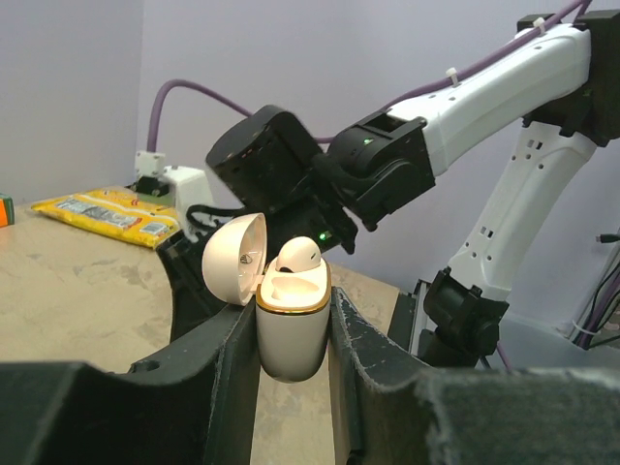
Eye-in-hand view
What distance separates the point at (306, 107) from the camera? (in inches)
That's 29.8 in.
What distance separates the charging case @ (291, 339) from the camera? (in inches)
That's 4.2 in.
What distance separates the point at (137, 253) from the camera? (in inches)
That's 24.8 in.
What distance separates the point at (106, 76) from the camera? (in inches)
That's 30.5 in.
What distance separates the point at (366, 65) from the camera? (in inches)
That's 27.6 in.
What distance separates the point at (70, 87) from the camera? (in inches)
That's 28.1 in.
